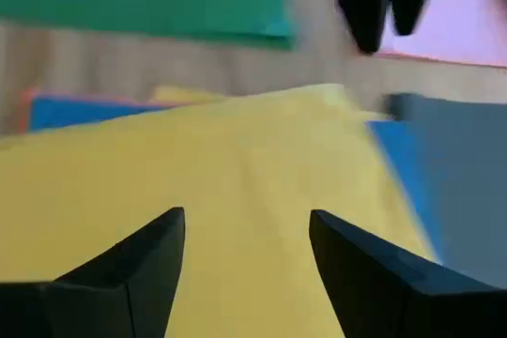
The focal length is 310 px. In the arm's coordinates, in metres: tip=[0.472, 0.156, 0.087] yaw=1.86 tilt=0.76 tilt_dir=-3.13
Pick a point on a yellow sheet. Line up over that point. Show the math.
Yellow sheet: at (201, 178)
Where the gripper would land: (200, 249)
Error right in the image ≈ 0.000 m
Error up in the image ≈ 0.048 m
Image right, in the arm's axes = (cos(yaw), sin(yaw)) = (cos(1.86), sin(1.86)) = (-0.285, 0.958)
Image up, in the arm's axes = (-sin(yaw), cos(yaw)) = (-0.958, -0.285)
Move = error right × image right + error up × image up = 0.000 × (-0.285, 0.958) + 0.048 × (-0.958, -0.285) = (-0.046, -0.014) m
Target = tip + move = (0.472, 0.156) + (-0.046, -0.014) = (0.426, 0.142) m
Length of the move = √((-0.046)² + (-0.014)²) = 0.048 m
Lined up before moving (within 0.02 m)? 0.048 ≥ 0.02, so no
